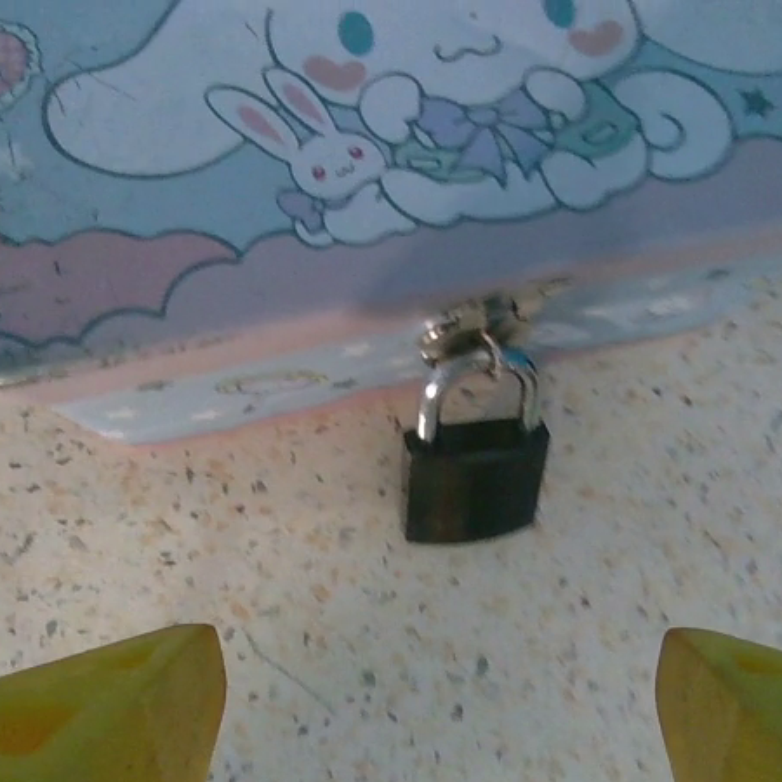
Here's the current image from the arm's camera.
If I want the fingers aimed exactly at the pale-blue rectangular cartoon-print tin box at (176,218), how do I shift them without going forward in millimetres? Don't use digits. Left thirty-eight millimetres and up fifty-four millimetres
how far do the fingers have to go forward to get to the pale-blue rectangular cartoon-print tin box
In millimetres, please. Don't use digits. Thirty-two millimetres
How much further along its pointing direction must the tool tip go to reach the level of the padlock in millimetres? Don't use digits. Fifty-seven millimetres
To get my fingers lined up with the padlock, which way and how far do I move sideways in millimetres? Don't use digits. Right seven millimetres
